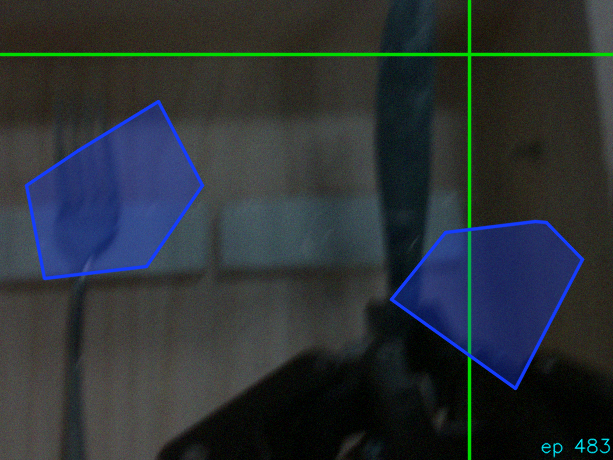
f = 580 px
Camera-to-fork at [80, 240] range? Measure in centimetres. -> Roughly 26.7 cm.
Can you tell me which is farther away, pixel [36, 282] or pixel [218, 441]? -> Pixel [36, 282].
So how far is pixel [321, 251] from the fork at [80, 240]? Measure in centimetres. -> Roughly 11.0 cm.
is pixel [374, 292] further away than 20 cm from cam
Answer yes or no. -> Yes.
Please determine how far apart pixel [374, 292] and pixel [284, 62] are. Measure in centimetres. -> Roughly 12.6 cm.
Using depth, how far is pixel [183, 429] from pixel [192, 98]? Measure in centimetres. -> Roughly 16.0 cm.
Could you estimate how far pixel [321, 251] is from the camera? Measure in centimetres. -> Roughly 27.0 cm.
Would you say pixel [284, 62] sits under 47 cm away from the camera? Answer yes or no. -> Yes.
